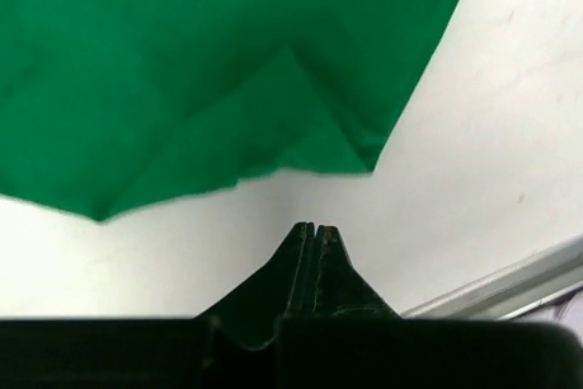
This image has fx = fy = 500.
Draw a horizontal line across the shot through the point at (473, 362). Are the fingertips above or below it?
The fingertips appear above the point at (473, 362) in the shot.
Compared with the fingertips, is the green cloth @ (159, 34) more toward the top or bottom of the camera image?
The green cloth @ (159, 34) is closer to the top edge than the fingertips.
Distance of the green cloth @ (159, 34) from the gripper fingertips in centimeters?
Estimated at 8.2 centimetres.
